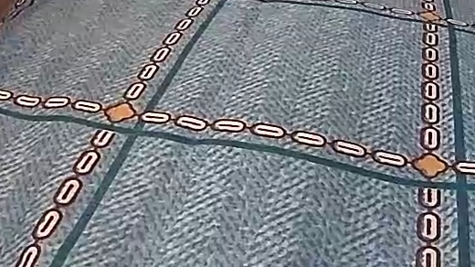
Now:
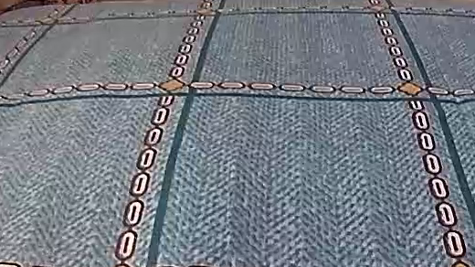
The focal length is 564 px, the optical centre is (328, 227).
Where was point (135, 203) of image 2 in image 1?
[430, 105]
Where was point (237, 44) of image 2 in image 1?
out of view
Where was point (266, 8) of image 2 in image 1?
out of view
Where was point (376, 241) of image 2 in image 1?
out of view
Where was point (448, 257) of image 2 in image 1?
out of view
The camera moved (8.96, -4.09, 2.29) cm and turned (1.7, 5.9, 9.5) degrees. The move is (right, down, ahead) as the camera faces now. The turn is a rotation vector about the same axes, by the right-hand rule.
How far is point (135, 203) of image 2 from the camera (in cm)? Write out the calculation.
In image 1: (430, 105)
Lens distortion: too large to triangulate
Depth by eye ≈ 22.1 cm
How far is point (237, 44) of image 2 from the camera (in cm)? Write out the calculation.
In image 1: out of view, so can't triangulate
Depth by eye ≈ 33.3 cm
